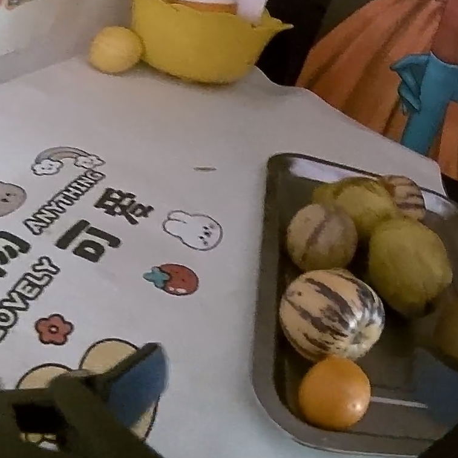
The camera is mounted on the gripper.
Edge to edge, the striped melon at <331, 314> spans 5 centimeters.
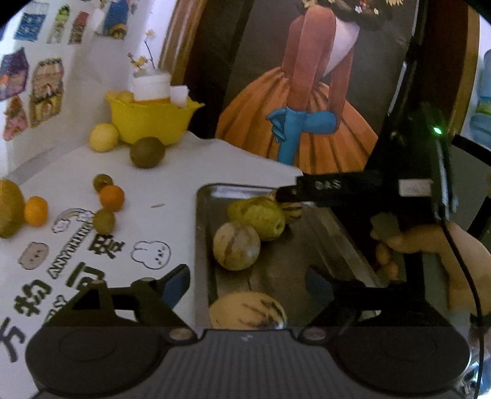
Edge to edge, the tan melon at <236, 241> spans 5 centimeters.
